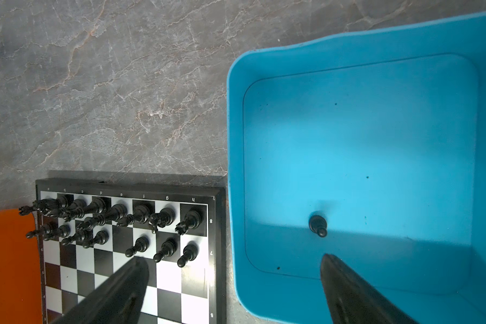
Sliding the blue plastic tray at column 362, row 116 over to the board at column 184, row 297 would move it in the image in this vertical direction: down.
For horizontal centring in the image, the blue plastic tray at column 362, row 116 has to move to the left.
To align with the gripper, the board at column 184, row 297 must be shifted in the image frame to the right.
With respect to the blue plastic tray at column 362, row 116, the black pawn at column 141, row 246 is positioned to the left in the frame.
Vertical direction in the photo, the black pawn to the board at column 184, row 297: down.
